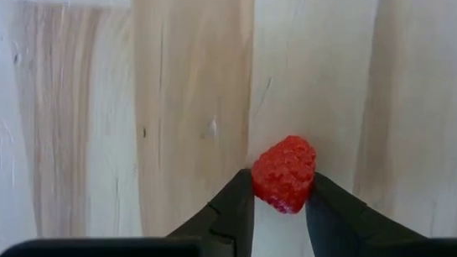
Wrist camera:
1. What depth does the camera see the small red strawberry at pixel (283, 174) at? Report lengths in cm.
9.4
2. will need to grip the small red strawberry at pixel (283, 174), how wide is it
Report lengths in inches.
0.8
